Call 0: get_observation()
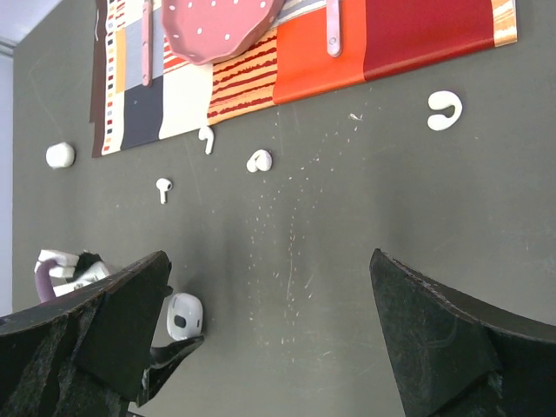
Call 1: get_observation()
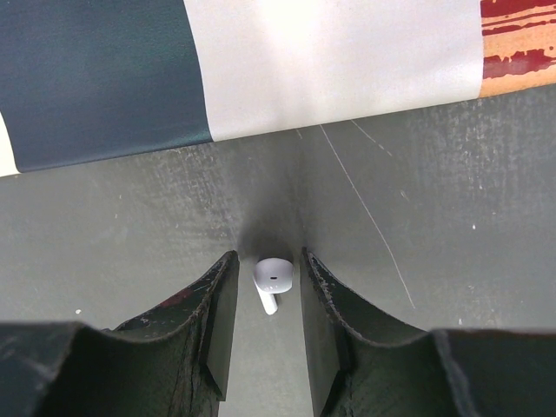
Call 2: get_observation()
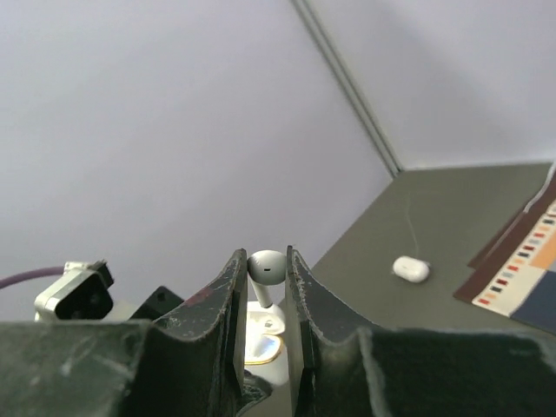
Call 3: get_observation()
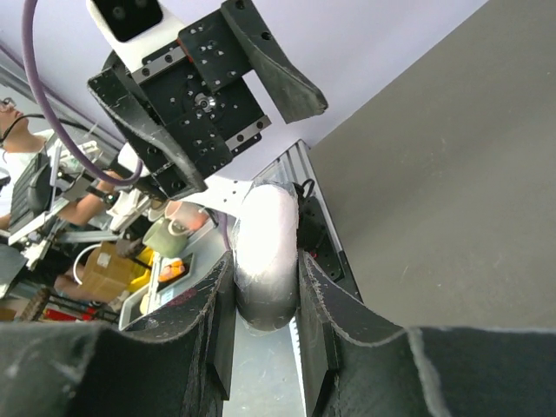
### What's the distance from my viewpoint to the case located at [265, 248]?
~124mm

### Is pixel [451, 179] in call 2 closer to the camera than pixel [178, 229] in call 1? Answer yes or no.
No

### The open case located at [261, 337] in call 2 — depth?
~216mm

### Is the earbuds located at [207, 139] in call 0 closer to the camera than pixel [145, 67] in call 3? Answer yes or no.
No

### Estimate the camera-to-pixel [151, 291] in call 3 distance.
~940mm

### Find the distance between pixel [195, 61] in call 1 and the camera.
~122mm

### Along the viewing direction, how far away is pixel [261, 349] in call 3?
~556mm

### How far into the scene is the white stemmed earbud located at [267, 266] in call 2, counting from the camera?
~146mm

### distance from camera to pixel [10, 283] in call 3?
~2469mm

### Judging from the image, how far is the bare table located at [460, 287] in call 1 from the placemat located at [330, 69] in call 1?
~106mm

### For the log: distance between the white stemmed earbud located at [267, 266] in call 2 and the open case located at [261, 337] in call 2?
~90mm

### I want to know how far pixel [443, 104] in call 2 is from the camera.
~718mm

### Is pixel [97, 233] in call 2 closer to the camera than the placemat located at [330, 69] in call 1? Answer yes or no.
No

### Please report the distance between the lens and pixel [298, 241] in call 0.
~321mm

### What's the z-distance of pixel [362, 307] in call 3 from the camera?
~87mm

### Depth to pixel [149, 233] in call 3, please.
~931mm

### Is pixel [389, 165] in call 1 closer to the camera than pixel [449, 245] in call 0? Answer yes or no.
Yes

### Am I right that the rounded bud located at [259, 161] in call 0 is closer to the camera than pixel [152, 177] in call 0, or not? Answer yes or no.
Yes

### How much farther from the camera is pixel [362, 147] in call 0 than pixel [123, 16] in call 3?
49mm

